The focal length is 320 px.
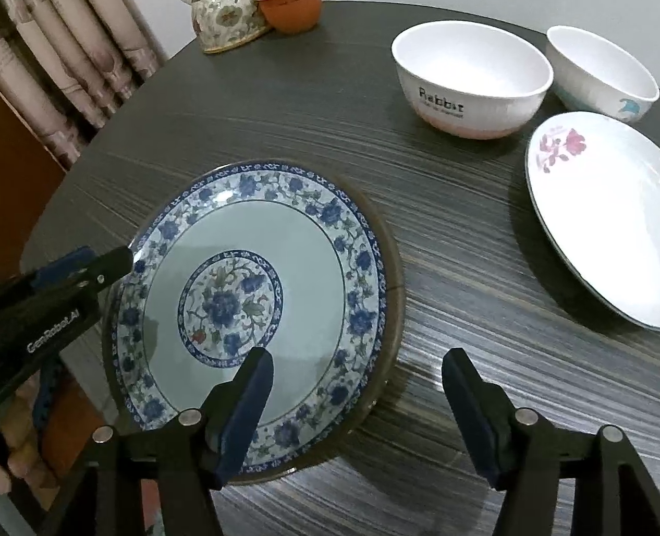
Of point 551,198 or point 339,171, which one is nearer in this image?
point 551,198

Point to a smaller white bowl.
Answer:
(602,70)

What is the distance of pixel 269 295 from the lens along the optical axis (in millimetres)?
185

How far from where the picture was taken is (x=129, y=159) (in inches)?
11.83

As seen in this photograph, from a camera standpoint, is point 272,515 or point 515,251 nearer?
point 272,515

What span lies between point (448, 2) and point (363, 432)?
48.9 cm

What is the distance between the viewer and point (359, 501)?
13.4 centimetres

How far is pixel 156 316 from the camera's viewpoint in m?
0.194

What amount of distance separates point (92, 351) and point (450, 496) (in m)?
0.275

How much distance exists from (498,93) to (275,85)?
8.37 inches

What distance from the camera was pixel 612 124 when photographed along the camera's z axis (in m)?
0.162

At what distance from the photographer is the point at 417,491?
0.426 ft

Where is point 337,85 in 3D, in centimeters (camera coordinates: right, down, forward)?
(0.4, -16.9, 26.6)

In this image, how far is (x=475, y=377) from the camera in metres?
0.088

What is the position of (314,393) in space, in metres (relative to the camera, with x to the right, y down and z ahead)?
(-0.009, 0.063, 0.152)

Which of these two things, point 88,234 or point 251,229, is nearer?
point 251,229

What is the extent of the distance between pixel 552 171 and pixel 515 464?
19.9 cm

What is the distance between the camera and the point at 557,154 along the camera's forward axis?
0.180 meters
